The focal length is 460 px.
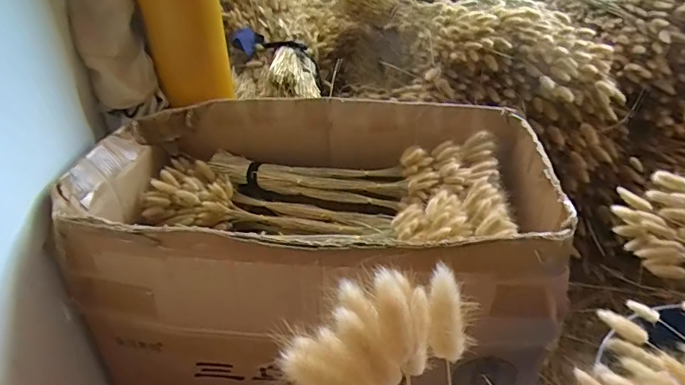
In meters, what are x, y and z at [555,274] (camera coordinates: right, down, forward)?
(0.276, 0.106, 0.605)

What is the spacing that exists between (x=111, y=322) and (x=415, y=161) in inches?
23.38

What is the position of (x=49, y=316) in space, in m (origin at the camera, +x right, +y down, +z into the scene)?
(-0.471, 0.200, 0.742)

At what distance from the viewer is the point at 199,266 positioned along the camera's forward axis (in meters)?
0.640

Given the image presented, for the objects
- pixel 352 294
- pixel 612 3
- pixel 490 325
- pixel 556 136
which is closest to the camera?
pixel 352 294

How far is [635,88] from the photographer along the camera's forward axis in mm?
1196

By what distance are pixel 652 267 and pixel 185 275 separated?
70.2 cm

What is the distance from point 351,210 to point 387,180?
3.69 inches

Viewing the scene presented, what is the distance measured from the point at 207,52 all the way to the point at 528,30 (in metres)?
0.725

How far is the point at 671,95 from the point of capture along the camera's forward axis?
1151 mm

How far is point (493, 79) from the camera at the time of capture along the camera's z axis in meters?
1.138

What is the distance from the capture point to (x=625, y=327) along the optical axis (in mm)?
537

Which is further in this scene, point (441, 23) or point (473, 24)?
point (441, 23)

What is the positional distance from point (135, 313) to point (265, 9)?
1020 millimetres

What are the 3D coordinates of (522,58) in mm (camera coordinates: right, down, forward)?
(402, -299, 1043)

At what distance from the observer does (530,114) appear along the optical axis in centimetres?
112.5

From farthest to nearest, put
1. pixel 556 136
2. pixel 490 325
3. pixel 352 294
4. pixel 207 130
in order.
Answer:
pixel 556 136, pixel 207 130, pixel 490 325, pixel 352 294

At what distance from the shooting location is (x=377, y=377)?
25.1 centimetres

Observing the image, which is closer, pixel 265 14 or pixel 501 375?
pixel 501 375

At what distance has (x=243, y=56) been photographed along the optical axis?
136.3cm

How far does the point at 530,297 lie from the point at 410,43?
85.7cm

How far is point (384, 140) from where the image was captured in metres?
1.016

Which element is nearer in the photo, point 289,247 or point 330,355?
point 330,355
